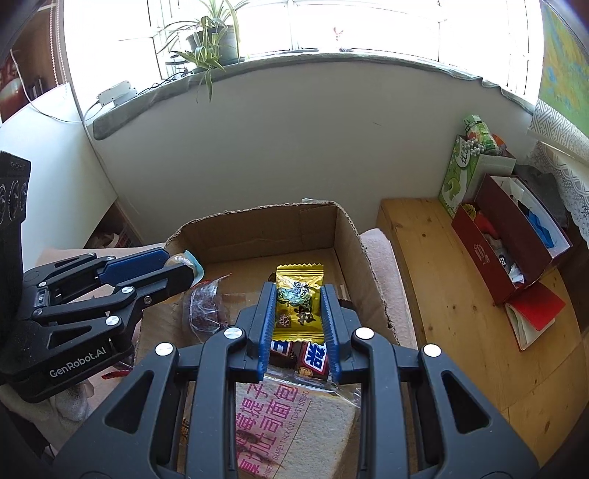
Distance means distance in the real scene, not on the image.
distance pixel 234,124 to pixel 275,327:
0.537 m
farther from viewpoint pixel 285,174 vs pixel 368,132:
Pixel 285,174
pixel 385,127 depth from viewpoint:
0.516 m
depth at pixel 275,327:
0.111 m
